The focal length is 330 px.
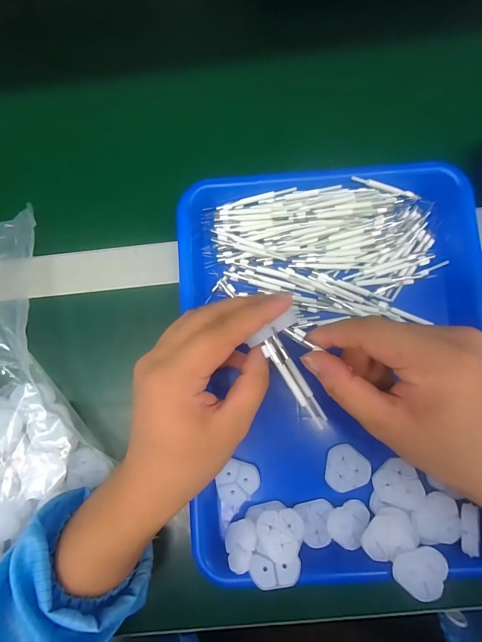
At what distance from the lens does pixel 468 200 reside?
289 millimetres

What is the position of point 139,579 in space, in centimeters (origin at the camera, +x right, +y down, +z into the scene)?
(-7.3, 18.6, 22.2)

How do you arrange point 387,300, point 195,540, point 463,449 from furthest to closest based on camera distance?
point 387,300 > point 195,540 > point 463,449

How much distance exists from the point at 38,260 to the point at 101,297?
6.0 cm

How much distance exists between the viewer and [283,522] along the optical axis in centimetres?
24.8

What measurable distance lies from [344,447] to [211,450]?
130 millimetres

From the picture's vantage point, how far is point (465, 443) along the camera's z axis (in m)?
0.17

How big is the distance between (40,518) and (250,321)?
19.3 cm

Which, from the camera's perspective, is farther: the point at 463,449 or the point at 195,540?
the point at 195,540

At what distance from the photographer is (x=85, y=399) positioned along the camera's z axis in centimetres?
30.5

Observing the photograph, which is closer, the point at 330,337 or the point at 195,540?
the point at 330,337

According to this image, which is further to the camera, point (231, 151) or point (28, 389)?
point (231, 151)

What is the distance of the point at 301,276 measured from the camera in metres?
0.30

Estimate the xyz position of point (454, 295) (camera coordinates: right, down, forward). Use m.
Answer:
(0.183, -0.020, 0.291)

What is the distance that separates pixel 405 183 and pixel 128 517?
1.140 ft

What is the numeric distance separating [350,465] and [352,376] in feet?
0.37

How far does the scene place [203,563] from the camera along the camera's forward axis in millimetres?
239

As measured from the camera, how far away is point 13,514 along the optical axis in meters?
0.25

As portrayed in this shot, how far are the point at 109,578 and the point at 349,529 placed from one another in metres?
0.18

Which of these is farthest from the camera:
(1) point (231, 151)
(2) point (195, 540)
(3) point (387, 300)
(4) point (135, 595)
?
(1) point (231, 151)

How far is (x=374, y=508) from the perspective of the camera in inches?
10.20

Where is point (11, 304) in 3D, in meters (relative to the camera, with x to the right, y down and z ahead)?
(-0.191, -0.013, 0.274)

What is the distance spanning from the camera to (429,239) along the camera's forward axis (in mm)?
302
